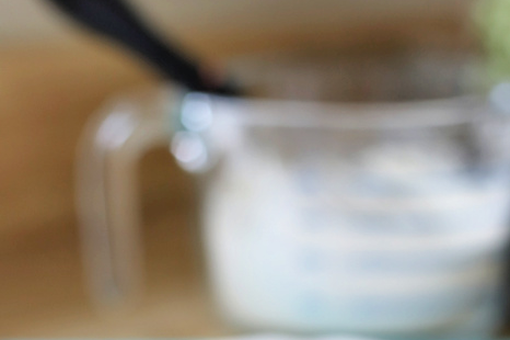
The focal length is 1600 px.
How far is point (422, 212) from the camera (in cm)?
55.6
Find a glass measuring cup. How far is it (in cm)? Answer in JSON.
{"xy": [329, 192], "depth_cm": 55.6}
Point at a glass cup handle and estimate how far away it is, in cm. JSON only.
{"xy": [117, 189], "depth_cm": 61.0}
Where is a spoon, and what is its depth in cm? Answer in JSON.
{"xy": [114, 17], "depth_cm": 55.9}
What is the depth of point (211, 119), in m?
0.563
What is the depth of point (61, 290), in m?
0.653
